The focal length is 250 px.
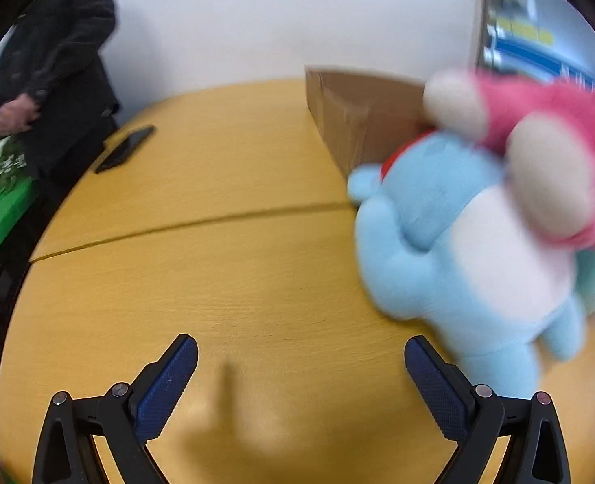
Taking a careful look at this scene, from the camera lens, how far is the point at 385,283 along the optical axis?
0.426ft

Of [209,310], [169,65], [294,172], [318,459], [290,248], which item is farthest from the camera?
[169,65]

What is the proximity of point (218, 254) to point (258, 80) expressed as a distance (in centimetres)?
81.0

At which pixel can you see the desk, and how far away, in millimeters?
[223, 267], 177 millimeters

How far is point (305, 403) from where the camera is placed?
4.43 inches

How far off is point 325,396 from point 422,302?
0.073 meters

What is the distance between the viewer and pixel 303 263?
0.179 m

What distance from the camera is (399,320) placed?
0.147m

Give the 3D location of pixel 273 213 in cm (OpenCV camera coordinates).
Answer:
(-2.1, -2.5, 21.8)

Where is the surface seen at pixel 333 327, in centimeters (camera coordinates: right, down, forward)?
(2.2, 5.2, 14.5)

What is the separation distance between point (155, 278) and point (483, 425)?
20.8 centimetres

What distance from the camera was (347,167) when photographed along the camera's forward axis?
0.235 metres

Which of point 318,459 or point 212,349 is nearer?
point 318,459

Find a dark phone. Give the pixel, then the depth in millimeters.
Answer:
(126, 147), 349 millimeters

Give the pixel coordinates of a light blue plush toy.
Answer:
(447, 247)

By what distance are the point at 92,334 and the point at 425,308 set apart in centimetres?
23.0

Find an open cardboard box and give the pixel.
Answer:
(353, 113)

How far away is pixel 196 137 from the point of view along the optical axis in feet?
1.189

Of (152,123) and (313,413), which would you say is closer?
(313,413)

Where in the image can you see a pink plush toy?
[549,146]

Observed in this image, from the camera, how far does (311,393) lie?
11.7 centimetres

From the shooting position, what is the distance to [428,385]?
75mm
